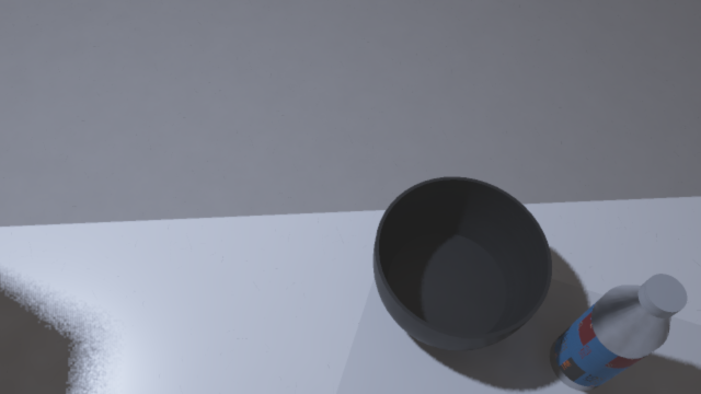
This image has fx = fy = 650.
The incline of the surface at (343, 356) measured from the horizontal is 1 deg.
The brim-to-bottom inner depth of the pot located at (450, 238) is 0.077 metres.
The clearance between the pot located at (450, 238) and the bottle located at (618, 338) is 0.035 metres.
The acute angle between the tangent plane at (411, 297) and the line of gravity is 90 deg.
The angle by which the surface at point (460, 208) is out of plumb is 13 deg.
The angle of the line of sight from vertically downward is 31 deg.
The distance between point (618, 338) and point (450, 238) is 0.207 metres.
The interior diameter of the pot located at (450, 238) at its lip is 0.152 metres.
